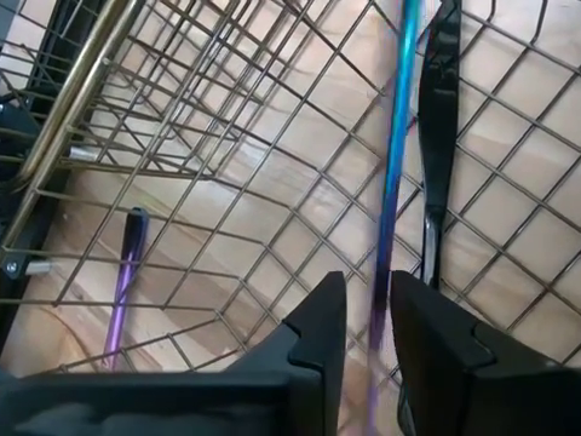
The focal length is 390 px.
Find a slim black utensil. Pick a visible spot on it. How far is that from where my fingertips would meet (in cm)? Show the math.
Where the fingertips would meet: pixel (372, 286), depth ≈ 10.9 cm
Slim black utensil: pixel (439, 79), depth ≈ 19.9 cm
Forward = object depth − fingertip depth = 19.9 − 10.9 = 9.0 cm
Right of the fingertips ≈ 4.3 cm
Down from the fingertips ≈ -9.0 cm
Distance = √(forward² + right² + down²) = √(9.0² + 4.3² + (-9.0)²) = 13.4 cm
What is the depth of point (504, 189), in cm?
18.6
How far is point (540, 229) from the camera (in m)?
0.178
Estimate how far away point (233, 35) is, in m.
0.263
